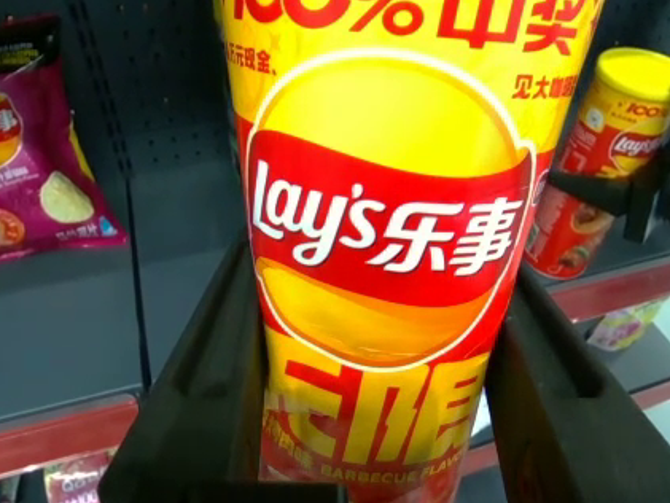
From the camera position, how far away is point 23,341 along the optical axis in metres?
0.434

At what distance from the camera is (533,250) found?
530 mm

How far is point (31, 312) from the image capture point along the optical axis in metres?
0.459

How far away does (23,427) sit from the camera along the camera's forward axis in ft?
1.252

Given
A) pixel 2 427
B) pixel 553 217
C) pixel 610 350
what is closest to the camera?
pixel 2 427

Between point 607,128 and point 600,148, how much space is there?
1.9cm

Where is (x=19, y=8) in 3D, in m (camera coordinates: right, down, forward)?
(-0.286, -0.221, 0.470)

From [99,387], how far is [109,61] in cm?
32.2

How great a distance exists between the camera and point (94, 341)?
436 mm

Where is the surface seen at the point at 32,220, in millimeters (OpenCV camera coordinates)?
(-280, -29, 478)

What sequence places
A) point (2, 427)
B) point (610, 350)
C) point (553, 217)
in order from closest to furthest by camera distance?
point (2, 427)
point (553, 217)
point (610, 350)

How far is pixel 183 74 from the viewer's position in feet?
1.808

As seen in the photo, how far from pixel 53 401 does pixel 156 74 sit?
337mm

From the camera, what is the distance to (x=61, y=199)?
48.5 centimetres

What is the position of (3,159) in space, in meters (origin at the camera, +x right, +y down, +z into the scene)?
(-0.291, -0.081, 0.454)

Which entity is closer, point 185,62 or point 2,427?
point 2,427

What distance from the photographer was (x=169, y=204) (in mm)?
568

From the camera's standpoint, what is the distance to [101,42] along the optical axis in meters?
0.507

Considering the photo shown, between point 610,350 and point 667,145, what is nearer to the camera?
point 667,145

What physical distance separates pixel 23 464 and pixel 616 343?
0.956m

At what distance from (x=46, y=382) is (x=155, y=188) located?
9.92 inches

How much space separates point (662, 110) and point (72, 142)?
52.8 cm

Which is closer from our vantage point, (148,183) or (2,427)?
(2,427)
